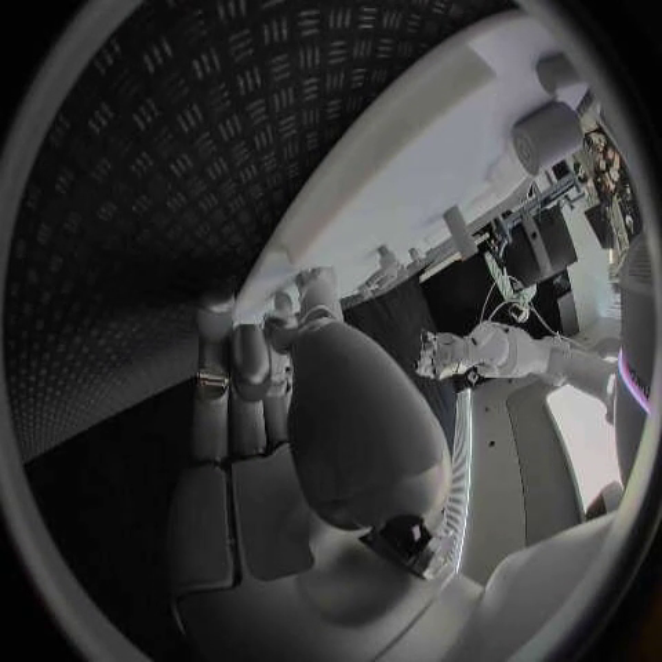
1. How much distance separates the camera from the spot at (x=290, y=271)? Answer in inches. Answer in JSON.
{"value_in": 4.8}
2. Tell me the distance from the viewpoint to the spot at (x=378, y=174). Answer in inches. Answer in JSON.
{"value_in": 2.3}
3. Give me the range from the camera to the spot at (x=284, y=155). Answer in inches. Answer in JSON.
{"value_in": 2.2}
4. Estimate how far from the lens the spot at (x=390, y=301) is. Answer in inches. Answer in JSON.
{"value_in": 61.9}
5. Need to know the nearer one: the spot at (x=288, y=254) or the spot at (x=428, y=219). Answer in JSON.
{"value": "spot at (x=288, y=254)"}
